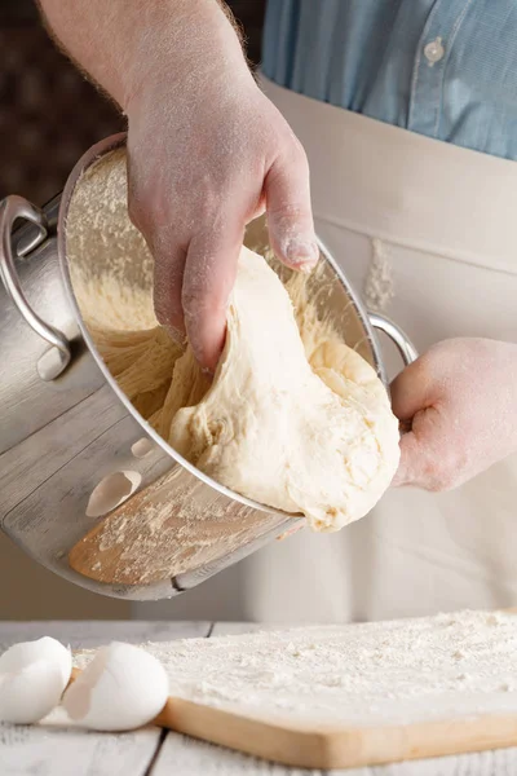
Test: the white eggshell at (118, 689) width greater than 2 cm? yes
depth from camera for the white eggshell at (118, 689)
Use a full sentence. In this image, the depth of the white eggshell at (118, 689) is roughly 78.7 cm.
